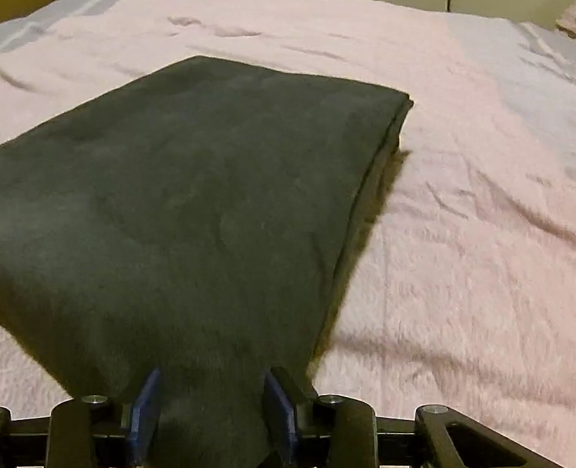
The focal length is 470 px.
### Which one is less deep in the scene, pixel x=480, y=450 or pixel x=188, y=434?
pixel x=480, y=450

### Which one is less deep in the scene, pixel x=21, y=5 or pixel x=56, y=448?
pixel x=56, y=448

### Depth to pixel x=83, y=427, please. [cm]
8 cm

### From this vantage point, how far off is pixel x=87, y=440? [cm]
7 cm

### Distance of pixel x=452, y=434 from the lens? [cm]
8 cm

